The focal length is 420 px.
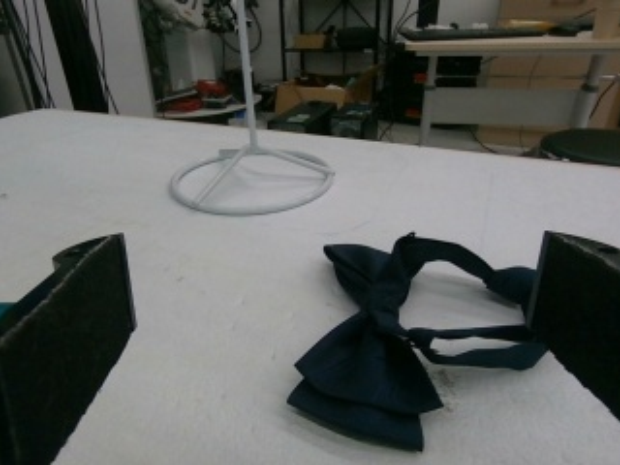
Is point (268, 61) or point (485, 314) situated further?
point (268, 61)

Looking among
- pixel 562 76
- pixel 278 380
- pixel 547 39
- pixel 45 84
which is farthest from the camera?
pixel 562 76

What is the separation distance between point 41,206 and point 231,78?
304.5 centimetres

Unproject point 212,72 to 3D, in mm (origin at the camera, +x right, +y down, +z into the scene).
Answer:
(-732, -1193, 3092)

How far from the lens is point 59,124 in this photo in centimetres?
55.1

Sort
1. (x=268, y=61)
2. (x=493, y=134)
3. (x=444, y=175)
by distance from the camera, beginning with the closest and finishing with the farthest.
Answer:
1. (x=444, y=175)
2. (x=493, y=134)
3. (x=268, y=61)

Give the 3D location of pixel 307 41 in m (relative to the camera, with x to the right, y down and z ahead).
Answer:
(-0.025, -1.369, 3.011)

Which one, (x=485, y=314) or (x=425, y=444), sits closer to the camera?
(x=425, y=444)

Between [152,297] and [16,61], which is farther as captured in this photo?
[16,61]

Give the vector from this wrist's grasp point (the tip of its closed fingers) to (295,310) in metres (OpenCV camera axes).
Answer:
(-0.009, 0.032, 0.093)

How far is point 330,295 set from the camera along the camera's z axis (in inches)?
8.51

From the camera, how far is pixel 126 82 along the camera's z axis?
2387 mm

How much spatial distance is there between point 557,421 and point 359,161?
0.277m

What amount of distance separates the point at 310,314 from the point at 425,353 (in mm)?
59

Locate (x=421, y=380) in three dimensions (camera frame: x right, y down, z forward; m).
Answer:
(0.040, 0.053, 0.154)

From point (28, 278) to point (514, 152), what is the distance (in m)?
2.457

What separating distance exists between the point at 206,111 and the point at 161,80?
1.397ft

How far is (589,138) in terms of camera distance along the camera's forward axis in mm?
1135

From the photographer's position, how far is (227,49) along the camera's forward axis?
10.511ft

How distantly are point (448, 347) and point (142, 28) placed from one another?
9.198 ft

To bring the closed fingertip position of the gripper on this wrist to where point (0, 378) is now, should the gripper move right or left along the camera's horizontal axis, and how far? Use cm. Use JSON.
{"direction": "left", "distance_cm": 4.1}

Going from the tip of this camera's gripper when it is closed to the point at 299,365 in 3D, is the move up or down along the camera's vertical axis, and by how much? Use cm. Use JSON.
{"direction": "down", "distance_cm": 4.3}

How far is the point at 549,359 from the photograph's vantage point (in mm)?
176

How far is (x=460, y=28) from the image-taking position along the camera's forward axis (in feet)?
5.211

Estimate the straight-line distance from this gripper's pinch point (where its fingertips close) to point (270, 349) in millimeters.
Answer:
86

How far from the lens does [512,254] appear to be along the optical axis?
24.7 centimetres

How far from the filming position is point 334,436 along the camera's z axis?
0.481 feet
